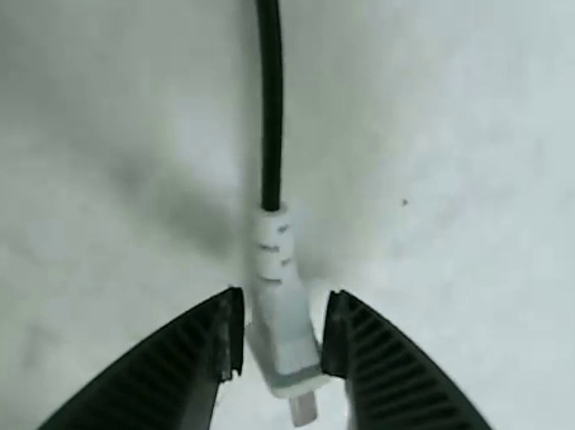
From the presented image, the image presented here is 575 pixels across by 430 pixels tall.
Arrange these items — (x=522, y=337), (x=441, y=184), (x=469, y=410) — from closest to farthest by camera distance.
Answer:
1. (x=469, y=410)
2. (x=441, y=184)
3. (x=522, y=337)

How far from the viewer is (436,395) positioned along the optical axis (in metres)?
0.094

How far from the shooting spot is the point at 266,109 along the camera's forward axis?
10.3 centimetres

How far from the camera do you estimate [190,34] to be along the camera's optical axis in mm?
99

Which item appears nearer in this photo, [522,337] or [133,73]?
[133,73]

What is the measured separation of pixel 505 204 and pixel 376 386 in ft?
0.145

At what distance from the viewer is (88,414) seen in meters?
0.090

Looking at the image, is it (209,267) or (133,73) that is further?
(209,267)

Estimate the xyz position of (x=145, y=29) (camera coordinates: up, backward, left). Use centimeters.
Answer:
(3.2, -9.9, 2.4)

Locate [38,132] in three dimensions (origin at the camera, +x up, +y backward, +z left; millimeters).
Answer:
(16, -113, 49)

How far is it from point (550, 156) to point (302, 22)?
0.167 ft

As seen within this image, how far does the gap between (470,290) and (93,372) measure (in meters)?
0.102

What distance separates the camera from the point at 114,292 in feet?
0.451

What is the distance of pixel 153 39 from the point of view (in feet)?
0.329

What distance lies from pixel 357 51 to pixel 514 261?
0.056 m

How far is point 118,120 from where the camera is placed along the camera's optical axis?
11.0 centimetres

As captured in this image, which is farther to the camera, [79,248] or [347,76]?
[79,248]

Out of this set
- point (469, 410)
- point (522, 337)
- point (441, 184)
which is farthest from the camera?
point (522, 337)

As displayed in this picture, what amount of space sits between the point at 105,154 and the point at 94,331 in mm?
54

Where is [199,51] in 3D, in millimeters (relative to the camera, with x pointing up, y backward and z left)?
(28, -101, 15)

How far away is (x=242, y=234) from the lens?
12.4 cm

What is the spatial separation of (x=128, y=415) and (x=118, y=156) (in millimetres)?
51

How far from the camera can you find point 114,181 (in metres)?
0.119
